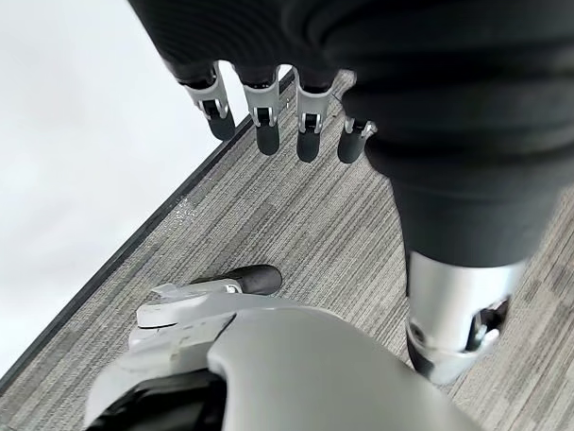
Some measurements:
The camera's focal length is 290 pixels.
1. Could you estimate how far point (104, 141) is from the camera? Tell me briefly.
0.388 metres or so.
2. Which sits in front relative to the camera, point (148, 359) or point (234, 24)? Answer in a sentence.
That would be point (234, 24).
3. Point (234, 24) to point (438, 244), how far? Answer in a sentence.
My estimate is 0.066 metres.
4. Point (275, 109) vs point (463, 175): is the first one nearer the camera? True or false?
false
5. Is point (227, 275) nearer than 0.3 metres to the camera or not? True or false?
false
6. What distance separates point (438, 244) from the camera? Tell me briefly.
Close to 0.063 metres.
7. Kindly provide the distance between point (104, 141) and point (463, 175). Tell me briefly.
Somewhere around 0.435 metres.
